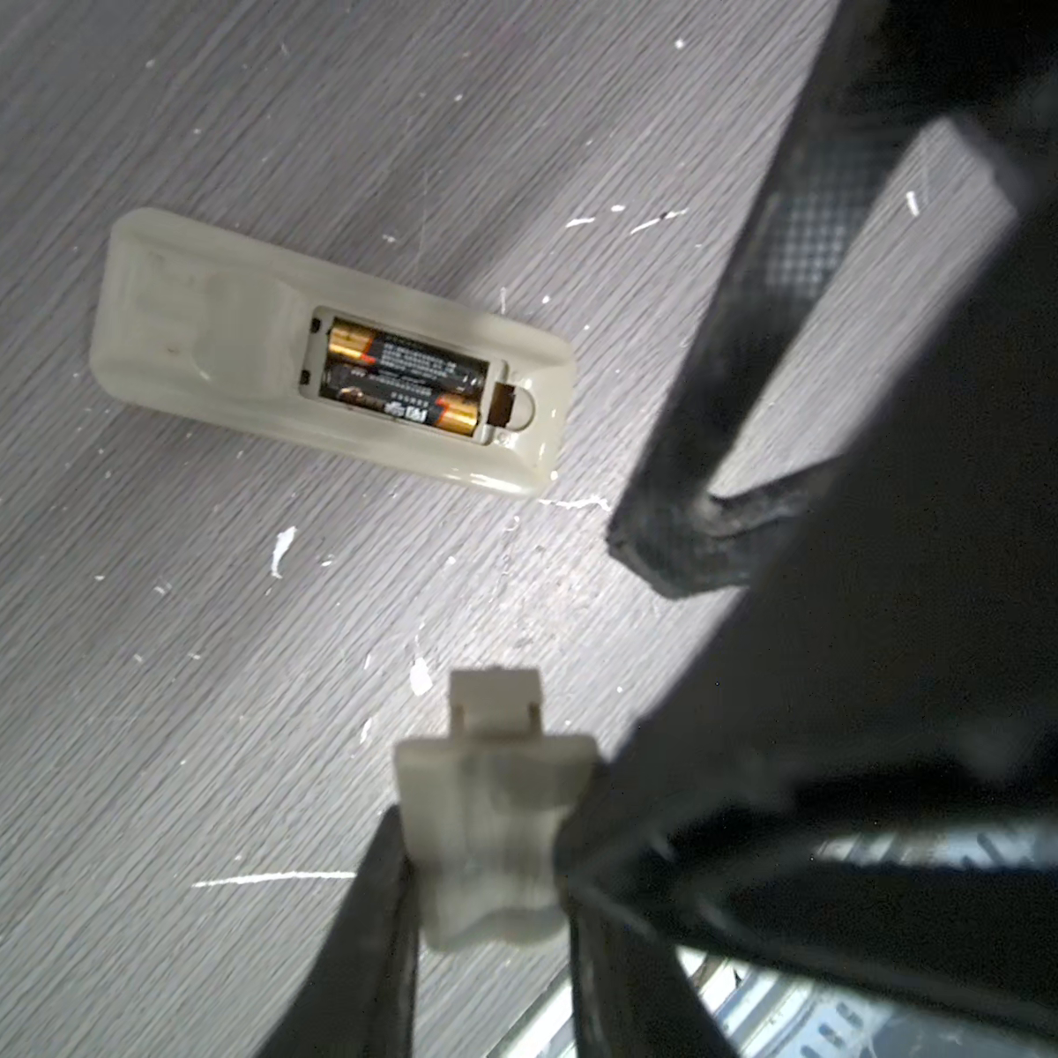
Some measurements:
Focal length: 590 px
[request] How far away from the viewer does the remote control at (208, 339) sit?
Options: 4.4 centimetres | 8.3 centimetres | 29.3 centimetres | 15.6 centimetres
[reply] 15.6 centimetres
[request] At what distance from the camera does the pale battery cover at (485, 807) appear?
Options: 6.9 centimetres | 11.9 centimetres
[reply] 6.9 centimetres
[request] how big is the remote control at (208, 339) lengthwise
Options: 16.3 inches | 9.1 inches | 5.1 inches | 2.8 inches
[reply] 5.1 inches
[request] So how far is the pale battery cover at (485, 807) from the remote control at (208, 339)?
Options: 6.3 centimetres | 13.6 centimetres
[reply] 13.6 centimetres
